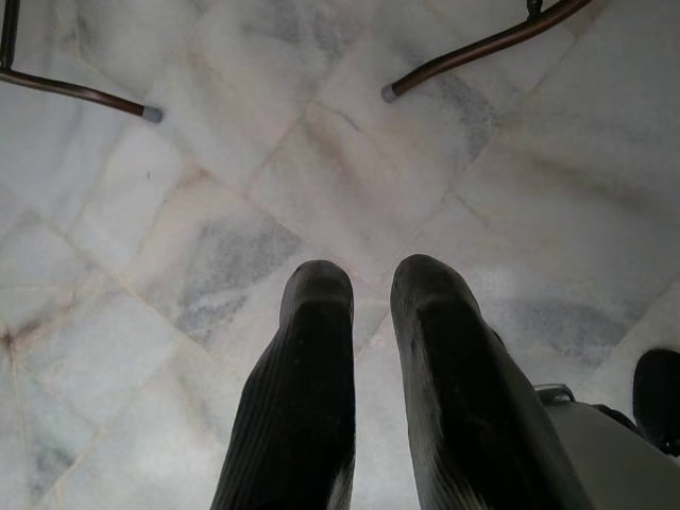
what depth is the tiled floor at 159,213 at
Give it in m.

About 0.713 m.

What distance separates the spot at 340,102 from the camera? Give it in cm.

About 66.5 cm.

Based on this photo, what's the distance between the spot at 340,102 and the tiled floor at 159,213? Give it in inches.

About 13.6 in.

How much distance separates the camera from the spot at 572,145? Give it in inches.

About 23.6 in.

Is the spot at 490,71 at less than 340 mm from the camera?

No.

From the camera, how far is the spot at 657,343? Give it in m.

About 0.561 m.

